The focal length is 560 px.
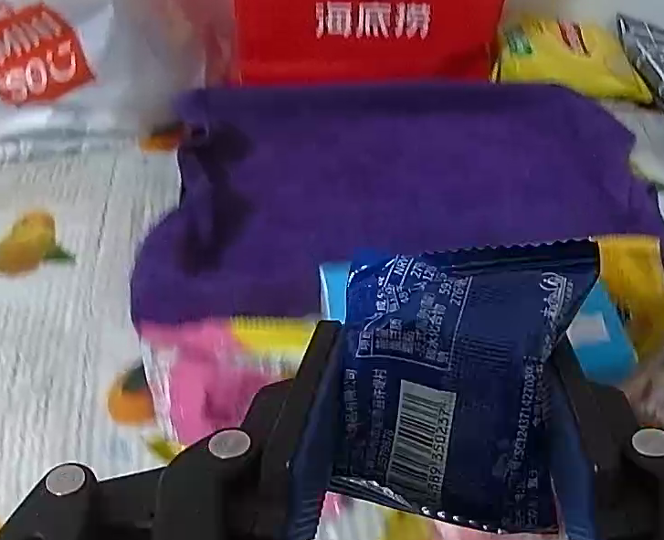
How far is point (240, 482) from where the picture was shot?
77 millimetres

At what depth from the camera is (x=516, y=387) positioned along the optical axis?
9.6 centimetres

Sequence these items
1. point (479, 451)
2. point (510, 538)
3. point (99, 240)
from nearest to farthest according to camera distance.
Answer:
point (479, 451), point (510, 538), point (99, 240)

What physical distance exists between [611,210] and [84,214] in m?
0.401

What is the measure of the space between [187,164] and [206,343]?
0.161m

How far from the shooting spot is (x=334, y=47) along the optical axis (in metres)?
0.444

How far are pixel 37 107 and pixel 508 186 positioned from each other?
1.280 ft

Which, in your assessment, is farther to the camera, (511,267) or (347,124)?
(347,124)

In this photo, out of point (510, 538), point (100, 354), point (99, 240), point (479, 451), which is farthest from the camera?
point (99, 240)

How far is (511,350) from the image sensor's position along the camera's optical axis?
9.8 cm

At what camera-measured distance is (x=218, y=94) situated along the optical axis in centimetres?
44.2

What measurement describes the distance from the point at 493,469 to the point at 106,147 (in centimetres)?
44.7

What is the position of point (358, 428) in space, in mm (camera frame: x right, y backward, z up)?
(4, -105, -30)

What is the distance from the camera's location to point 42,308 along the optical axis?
1.145ft

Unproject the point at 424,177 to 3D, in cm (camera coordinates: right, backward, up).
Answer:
(7.0, -42.3, 7.1)

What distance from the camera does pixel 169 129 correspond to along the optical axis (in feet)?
1.536

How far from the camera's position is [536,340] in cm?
9.7

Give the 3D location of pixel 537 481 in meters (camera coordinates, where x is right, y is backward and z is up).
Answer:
(0.036, -0.094, -0.041)

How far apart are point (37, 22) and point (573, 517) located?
1.418ft

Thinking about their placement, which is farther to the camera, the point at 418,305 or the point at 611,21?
the point at 611,21

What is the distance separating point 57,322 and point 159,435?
0.365 feet

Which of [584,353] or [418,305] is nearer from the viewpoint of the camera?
[418,305]

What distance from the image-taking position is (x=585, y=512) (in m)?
0.067
